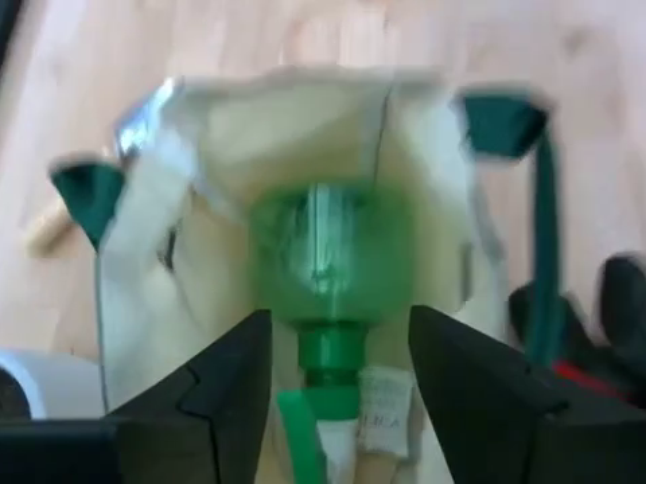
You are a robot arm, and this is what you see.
Question: What is the separation between the fingertips and the white pot seen at x=58, y=378? Report lengths in millimeters.
Answer: Roughly 194 mm

Question: How much space is there between your fingertips and the green plastic spray bottle seen at x=330, y=229? Report lengths in millimeters.
Answer: Roughly 106 mm

